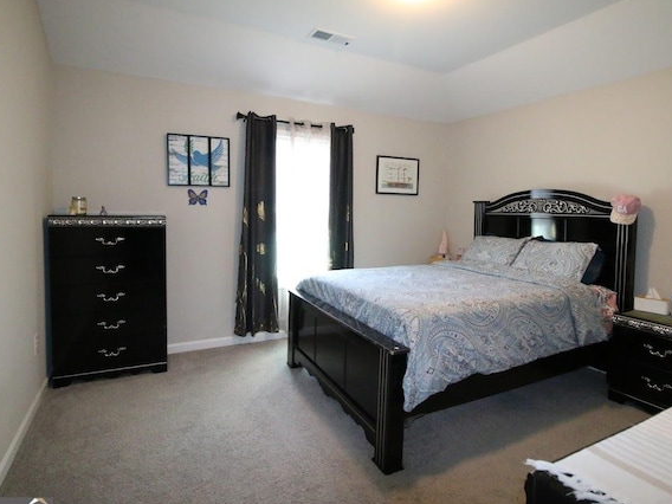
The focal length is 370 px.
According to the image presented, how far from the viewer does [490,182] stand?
13.7 ft

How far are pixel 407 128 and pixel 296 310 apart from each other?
272 centimetres

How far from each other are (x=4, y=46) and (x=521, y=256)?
12.3 feet

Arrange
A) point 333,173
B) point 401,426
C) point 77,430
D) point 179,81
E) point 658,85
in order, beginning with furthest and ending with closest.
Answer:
point 333,173 > point 179,81 > point 658,85 > point 77,430 > point 401,426

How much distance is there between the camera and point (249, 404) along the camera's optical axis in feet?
8.67

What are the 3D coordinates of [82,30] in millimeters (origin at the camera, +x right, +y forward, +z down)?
(-1877, 2770, -1647)

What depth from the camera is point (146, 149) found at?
3295 millimetres

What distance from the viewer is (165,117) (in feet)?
11.0

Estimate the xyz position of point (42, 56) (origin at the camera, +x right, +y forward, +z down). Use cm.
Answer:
(-207, 265, -138)

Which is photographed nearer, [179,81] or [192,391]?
[192,391]

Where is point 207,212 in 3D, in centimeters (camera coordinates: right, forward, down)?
(-122, 357, -38)

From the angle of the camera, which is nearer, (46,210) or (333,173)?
(46,210)

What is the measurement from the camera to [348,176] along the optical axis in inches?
160

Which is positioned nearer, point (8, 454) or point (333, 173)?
point (8, 454)

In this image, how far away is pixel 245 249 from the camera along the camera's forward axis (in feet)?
11.9

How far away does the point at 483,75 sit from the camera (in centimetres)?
358

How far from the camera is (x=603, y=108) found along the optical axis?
10.1 feet

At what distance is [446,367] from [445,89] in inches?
129

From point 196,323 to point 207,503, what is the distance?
6.77 feet

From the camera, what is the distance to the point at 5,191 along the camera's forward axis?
1.94 meters

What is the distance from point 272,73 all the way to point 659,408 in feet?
13.0

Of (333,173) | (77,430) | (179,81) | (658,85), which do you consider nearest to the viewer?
(77,430)

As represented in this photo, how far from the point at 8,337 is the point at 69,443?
69cm
